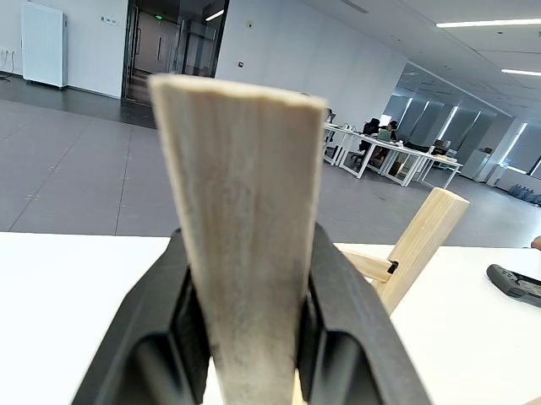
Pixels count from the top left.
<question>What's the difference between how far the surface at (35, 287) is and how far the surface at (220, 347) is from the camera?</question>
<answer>By about 0.234 metres.</answer>
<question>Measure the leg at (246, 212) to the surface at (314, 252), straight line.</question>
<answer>Somewhere around 0.023 metres.</answer>
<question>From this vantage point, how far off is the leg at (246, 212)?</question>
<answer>0.053 metres.</answer>
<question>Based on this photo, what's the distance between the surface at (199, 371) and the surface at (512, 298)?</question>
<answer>Straight line: 0.852 metres.</answer>
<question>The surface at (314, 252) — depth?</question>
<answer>0.065 metres.</answer>
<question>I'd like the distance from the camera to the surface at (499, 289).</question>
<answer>I'd say 0.653 metres.</answer>
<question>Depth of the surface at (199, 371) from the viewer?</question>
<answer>0.066 metres.</answer>
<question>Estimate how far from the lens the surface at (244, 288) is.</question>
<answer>Roughly 0.058 metres.</answer>
